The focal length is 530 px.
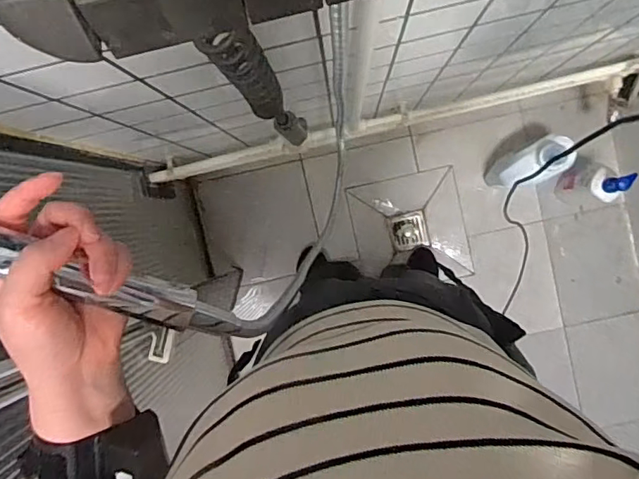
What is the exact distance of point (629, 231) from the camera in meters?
1.300

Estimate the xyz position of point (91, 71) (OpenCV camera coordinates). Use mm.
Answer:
(-249, -184, 585)

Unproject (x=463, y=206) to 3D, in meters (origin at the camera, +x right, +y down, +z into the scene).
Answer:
(0.370, -0.084, 1.330)

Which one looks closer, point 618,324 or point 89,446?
point 89,446

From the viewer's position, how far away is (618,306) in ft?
4.340

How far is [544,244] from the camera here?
134.3 cm

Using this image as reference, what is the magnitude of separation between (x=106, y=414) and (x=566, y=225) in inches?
49.62

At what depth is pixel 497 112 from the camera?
130.3 centimetres

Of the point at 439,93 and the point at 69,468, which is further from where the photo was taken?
the point at 439,93

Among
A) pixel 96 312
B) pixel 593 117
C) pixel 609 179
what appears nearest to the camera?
pixel 96 312

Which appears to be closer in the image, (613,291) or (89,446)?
(89,446)

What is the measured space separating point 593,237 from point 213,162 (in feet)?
3.158

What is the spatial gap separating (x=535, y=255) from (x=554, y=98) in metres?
0.399

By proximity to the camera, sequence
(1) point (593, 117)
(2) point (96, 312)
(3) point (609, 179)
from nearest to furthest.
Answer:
(2) point (96, 312), (3) point (609, 179), (1) point (593, 117)

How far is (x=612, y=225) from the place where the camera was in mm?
1310

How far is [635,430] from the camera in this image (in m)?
1.289

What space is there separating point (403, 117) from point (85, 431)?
2.888ft

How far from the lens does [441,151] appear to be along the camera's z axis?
1.332 metres

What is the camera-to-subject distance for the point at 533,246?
4.419 feet

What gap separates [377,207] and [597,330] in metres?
0.651

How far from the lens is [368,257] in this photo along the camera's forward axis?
1360 millimetres

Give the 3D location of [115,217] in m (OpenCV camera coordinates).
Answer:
(-0.368, -0.040, 0.964)

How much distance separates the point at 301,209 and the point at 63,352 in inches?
41.44
